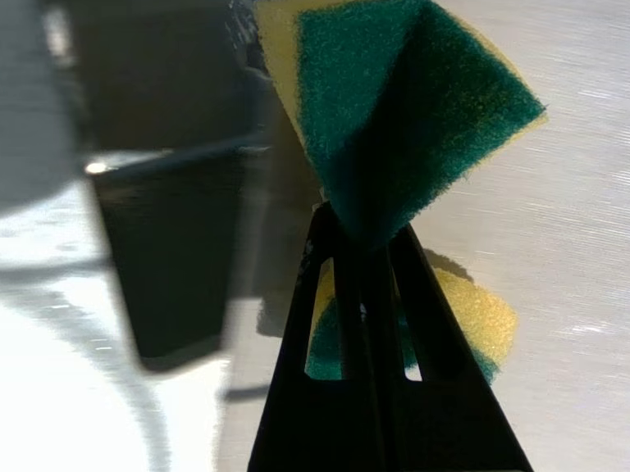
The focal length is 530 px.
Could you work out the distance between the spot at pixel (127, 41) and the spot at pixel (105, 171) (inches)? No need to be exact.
2 in.

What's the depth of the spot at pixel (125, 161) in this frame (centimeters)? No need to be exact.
20 cm.

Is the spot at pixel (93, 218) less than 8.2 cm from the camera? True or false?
False.

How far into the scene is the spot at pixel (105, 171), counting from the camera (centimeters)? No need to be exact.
19 cm.

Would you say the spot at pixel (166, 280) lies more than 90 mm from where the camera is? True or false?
True.

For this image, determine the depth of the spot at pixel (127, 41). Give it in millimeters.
181 mm.

